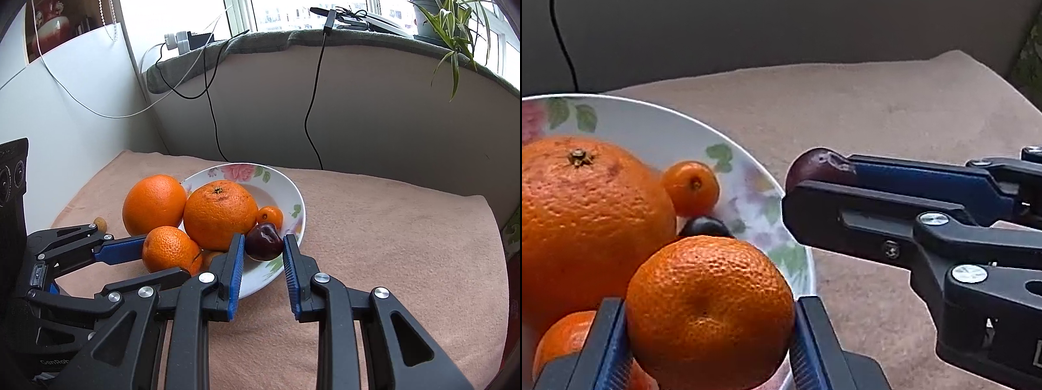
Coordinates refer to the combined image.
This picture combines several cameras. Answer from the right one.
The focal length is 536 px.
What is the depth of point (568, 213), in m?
0.16
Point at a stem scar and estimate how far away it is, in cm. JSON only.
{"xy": [580, 159], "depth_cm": 17.2}
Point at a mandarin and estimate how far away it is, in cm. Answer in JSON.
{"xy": [706, 336], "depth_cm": 10.1}
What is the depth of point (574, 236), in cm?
15.5
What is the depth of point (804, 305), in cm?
11.4
